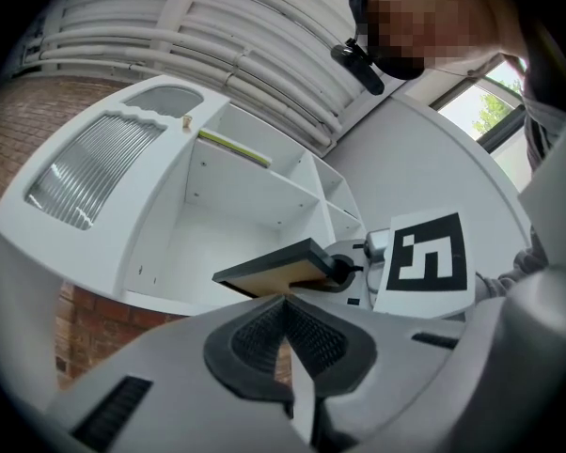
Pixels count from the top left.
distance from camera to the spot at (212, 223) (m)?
0.448 m
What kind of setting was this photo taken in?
It is an indoor space with brickwork, white pipes along the ceiling and a window.
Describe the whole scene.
A gripper with dark, textured fingertips points towards an open white cabinet with shelves and a ribbed glass panel in its door. A dark, flat object sits in front of the cabinet, and a card with a black-and-white marker is to the right. Part of a person is visible at the upper right, with brick on the left and pale pipes overhead.
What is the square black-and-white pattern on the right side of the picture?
A printed fiducial marker
